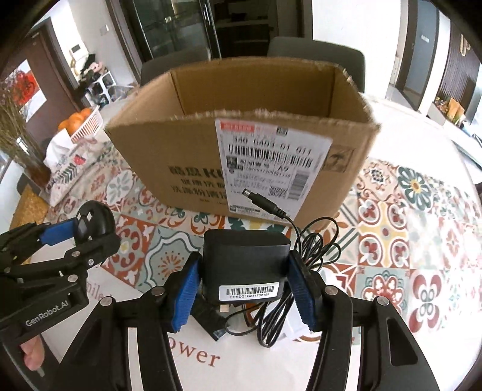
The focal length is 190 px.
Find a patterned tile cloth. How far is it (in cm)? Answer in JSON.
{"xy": [389, 244], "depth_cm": 19.1}
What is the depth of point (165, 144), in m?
0.138
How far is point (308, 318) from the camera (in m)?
0.068
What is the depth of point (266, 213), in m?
0.202
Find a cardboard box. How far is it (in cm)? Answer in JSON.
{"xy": [164, 133], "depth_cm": 12.7}
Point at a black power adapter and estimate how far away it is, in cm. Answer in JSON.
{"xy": [245, 265], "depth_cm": 10.0}
